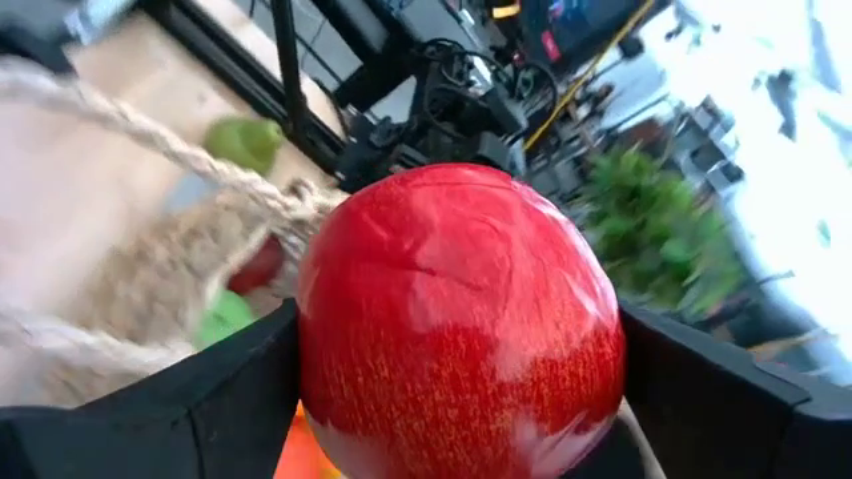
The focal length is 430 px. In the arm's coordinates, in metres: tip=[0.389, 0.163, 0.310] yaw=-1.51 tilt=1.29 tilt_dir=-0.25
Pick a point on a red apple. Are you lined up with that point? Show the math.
Red apple: at (462, 337)
Where the gripper would land if lowered vertically: (464, 315)
Offset right in the picture ≈ -0.017 m
Offset up in the picture ≈ -0.021 m
Picture right, in the arm's axes = (cos(yaw), sin(yaw)) = (cos(-1.51), sin(-1.51)) = (0.061, -0.998)
Picture up, in the arm's axes = (-sin(yaw), cos(yaw)) = (0.998, 0.061)
Move = offset right × picture right + offset up × picture up = -0.017 × (0.061, -0.998) + (-0.021) × (0.998, 0.061) = (-0.022, 0.016) m
New position = tip + move = (0.389, 0.163) + (-0.022, 0.016) = (0.367, 0.179) m
Distance to move = √((-0.022)² + 0.016²) = 0.027 m
Lined up (within 0.02 m)? 0.027 ≥ 0.02, so no
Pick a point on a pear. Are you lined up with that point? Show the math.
Pear: at (244, 140)
Where the gripper would land if lowered vertically: (464, 315)
Offset right in the picture ≈ -0.025 m
Offset up in the picture ≈ 0.346 m
Picture right, in the arm's axes = (cos(yaw), sin(yaw)) = (cos(-1.51), sin(-1.51)) = (0.061, -0.998)
Picture up, in the arm's axes = (-sin(yaw), cos(yaw)) = (0.998, 0.061)
Move = offset right × picture right + offset up × picture up = -0.025 × (0.061, -0.998) + 0.346 × (0.998, 0.061) = (0.344, 0.046) m
New position = tip + move = (0.389, 0.163) + (0.344, 0.046) = (0.733, 0.209) m
Distance to move = √(0.344² + 0.046²) = 0.347 m
Lined up (within 0.02 m)? 0.347 ≥ 0.02, so no
